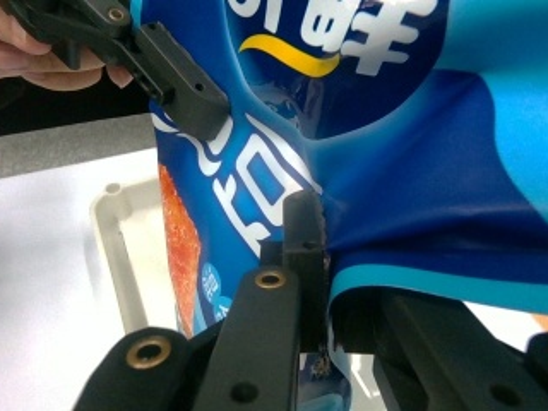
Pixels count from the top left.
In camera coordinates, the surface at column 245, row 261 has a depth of 141 millimeters.
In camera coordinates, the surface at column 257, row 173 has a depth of 110 millimeters.
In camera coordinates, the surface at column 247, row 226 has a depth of 133 millimeters.
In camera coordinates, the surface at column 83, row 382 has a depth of 272 millimeters.
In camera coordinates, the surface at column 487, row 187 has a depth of 63 millimeters.
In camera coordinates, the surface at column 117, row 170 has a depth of 421 millimeters.
